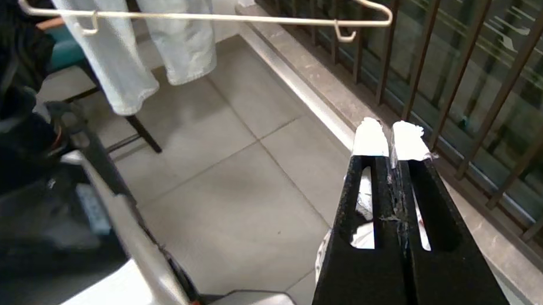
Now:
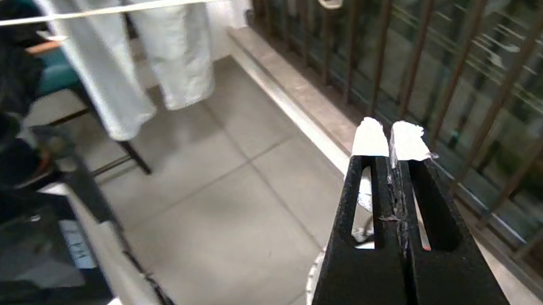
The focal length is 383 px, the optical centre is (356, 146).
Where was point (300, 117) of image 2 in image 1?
[309, 96]
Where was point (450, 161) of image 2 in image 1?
[460, 140]
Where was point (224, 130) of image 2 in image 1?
[230, 108]
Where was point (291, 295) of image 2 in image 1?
[300, 272]
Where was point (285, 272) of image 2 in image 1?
[294, 249]
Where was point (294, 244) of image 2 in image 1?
[303, 223]
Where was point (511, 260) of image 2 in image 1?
[521, 240]
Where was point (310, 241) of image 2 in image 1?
[319, 220]
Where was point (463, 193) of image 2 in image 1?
[474, 172]
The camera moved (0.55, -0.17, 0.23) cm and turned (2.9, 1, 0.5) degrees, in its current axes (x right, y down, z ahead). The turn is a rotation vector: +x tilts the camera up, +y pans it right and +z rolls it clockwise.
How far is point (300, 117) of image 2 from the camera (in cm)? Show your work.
Same point in image 1: (309, 96)
Lens distortion: small
With the camera's turn undone = (309, 96) rotated by (-2.9, -1, -0.5) degrees = (302, 116)
Shift in x = 302 - 300 = 2 px, too small to triangulate
Depth by eye ≈ 165.5 cm
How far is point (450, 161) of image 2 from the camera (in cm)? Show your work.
Same point in image 1: (460, 140)
Lens distortion: small
With the camera's turn undone = (460, 140) rotated by (-2.9, -1, -0.5) degrees = (453, 158)
Shift in x = 453 - 450 = 3 px, too small to triangulate
Depth by eye ≈ 116.0 cm
